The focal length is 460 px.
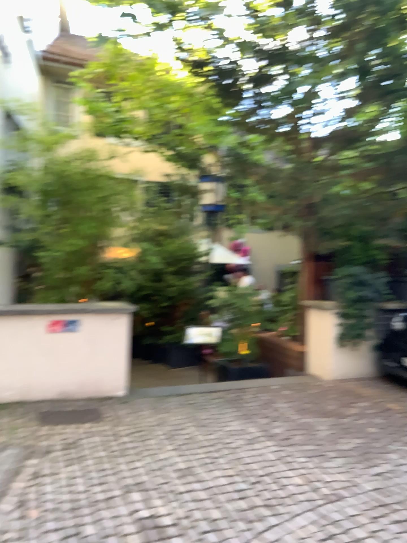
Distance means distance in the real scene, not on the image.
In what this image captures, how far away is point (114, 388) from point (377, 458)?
2489mm

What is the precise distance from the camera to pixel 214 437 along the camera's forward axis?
12.1ft

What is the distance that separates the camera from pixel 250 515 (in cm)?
262

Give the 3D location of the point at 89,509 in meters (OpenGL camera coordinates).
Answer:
(-0.63, -1.35, -2.54)

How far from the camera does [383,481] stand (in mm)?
3127

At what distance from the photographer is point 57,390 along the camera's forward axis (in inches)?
174

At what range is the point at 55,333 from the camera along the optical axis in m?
4.37

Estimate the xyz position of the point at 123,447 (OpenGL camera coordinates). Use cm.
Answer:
(-59, -134, -338)

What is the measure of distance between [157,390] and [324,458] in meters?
1.93

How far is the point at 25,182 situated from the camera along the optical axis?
15.4 ft

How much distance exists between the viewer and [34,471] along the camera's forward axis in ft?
9.59

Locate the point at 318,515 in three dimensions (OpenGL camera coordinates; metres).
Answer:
(0.67, -1.46, -2.66)

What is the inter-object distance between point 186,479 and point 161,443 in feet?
1.88

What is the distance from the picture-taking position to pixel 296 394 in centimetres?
490

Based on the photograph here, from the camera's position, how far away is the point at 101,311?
4566mm
